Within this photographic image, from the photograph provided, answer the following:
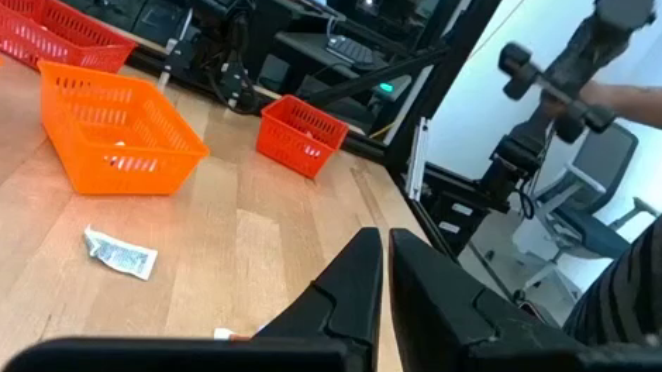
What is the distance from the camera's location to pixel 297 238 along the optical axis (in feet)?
1.61

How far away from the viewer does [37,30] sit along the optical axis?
51.8 cm

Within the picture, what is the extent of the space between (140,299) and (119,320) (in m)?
0.03

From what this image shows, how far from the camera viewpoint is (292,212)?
21.26 inches

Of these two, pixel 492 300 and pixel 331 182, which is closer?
pixel 492 300

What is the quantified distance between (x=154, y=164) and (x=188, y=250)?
0.270 feet

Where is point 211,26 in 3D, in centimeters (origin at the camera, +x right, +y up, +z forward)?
(-17.9, 24.0, 67.4)

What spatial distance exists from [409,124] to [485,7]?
0.722 ft

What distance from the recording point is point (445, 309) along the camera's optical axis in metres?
0.07

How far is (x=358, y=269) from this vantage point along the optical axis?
3.23 inches

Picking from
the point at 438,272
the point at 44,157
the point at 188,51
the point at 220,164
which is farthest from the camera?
the point at 188,51

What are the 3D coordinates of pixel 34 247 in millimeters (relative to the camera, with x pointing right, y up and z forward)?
(-204, -42, 313)

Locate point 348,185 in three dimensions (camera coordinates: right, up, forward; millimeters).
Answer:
(26, 2, 698)

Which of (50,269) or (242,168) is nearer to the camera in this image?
(50,269)

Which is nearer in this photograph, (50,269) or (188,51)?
(50,269)

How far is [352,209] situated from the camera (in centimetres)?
63.1

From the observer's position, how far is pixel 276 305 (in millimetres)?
380

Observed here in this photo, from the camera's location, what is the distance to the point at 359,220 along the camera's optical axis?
607 mm

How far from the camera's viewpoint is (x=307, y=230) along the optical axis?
0.52m

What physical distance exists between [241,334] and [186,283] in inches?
2.35

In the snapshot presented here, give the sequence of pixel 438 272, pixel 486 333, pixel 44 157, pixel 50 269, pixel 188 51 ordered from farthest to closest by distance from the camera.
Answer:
pixel 188 51 → pixel 44 157 → pixel 50 269 → pixel 438 272 → pixel 486 333

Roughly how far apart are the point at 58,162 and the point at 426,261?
1.371 ft
